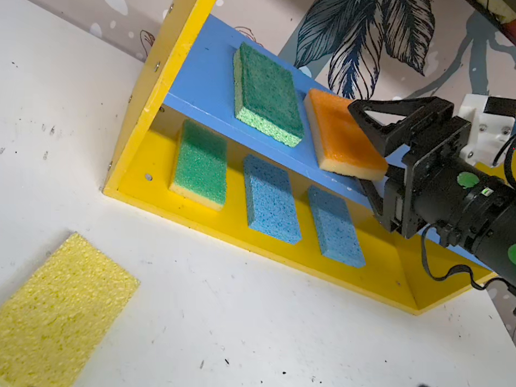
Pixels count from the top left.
<question>Measure the width of the yellow sponge at (34, 344) from the image. I need it in metres. Leave out the unit.</question>
<answer>0.072</answer>
<question>What's farther from the viewpoint: the blue sponge at (267, 187) or the green sponge at (267, 105)?</question>
<answer>blue sponge</answer>
<question>Please identify which of the yellow sponge at (34, 344) and the orange sponge at (348, 155) is nearest the camera.</question>
<answer>yellow sponge</answer>
